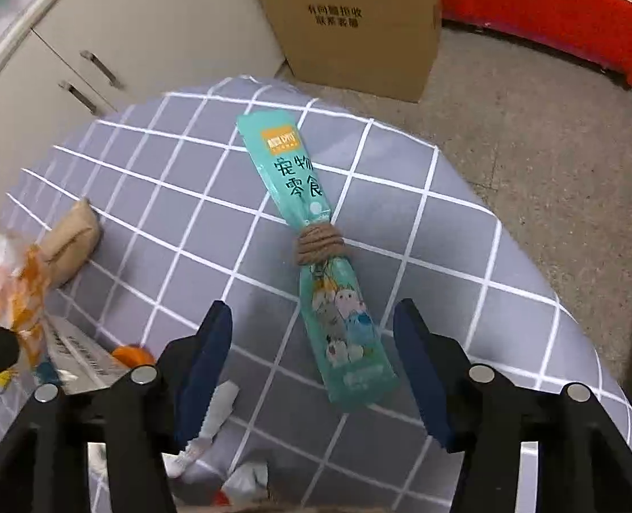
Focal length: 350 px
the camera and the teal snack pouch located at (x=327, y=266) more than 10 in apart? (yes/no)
No
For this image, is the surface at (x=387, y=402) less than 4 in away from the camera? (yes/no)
No
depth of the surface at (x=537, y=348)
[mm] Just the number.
127
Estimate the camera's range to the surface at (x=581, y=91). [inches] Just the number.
32.8
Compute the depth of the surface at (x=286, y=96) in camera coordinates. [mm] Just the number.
194
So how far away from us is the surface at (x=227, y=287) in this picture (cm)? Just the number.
17.1
